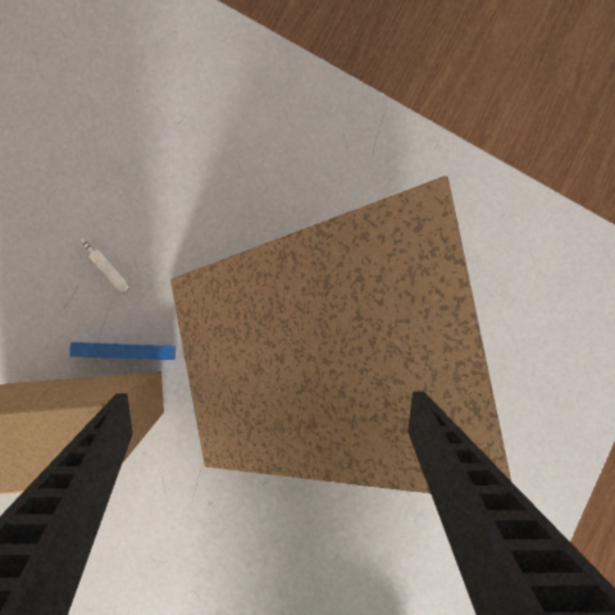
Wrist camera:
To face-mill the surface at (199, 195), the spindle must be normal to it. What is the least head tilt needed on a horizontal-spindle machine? 90°
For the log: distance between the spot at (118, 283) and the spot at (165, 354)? 63 mm
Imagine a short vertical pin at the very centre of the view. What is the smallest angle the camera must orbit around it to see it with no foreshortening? 80°
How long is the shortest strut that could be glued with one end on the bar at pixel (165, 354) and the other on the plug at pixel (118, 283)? 37 mm
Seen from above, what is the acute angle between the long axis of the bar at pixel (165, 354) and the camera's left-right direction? 2°
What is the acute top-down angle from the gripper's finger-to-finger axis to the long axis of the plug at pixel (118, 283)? 49°
